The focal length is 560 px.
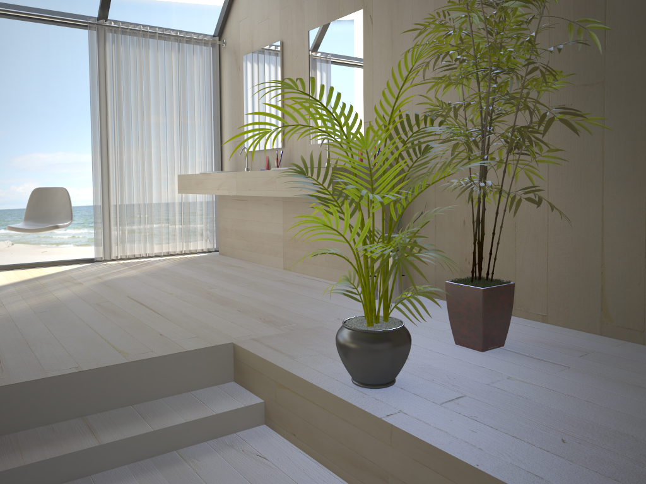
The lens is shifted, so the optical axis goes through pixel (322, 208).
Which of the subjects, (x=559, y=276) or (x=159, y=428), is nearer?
(x=159, y=428)

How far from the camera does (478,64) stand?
7.03 ft

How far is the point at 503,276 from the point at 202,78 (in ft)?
11.8

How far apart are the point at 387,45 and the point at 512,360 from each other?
84.9 inches

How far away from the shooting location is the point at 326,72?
13.4 ft

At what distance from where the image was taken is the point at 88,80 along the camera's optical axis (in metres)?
14.2

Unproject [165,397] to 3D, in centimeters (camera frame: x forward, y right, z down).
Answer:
(224, -63, 76)

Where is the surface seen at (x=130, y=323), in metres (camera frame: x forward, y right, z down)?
(2.76, -0.95, 0.57)

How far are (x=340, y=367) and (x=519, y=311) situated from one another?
3.88ft

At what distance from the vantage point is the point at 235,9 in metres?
5.23

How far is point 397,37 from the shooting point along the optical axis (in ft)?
11.4

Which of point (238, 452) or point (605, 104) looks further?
point (605, 104)

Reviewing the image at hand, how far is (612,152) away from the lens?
7.87 feet

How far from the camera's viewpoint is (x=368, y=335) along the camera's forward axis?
70.9 inches

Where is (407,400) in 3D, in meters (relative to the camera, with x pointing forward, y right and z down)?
(1.76, 0.26, 0.60)

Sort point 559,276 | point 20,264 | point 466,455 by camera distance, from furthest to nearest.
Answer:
point 20,264, point 559,276, point 466,455

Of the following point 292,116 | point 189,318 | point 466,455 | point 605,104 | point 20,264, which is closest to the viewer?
point 466,455

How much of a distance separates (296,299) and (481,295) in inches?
53.4

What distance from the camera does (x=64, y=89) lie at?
14.0 meters

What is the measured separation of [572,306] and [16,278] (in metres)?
3.77

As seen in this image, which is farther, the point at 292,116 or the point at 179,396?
the point at 179,396

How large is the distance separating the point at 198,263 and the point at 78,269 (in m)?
0.95

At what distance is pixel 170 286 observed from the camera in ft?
12.3
